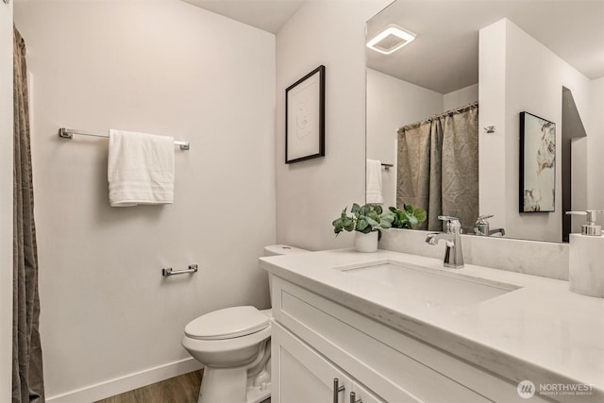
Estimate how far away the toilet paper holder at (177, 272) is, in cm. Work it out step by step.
Edges: (162, 273), (197, 268)
Actual size ≈ 21.1 cm
Size in the image = √((197 - 162)² + (273 - 268)²) = 35 px
Focal length ≈ 300 px
Depth = focal length · actual size / size in the image = 300 · 21.1 / 35 = 180.9 cm
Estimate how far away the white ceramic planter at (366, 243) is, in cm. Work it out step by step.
Edges: (354, 241), (378, 241)
Actual size ≈ 10.2 cm
Size in the image = 378 - 354 = 24 px
Depth = focal length · actual size / size in the image = 300 · 10.2 / 24 = 127.5 cm
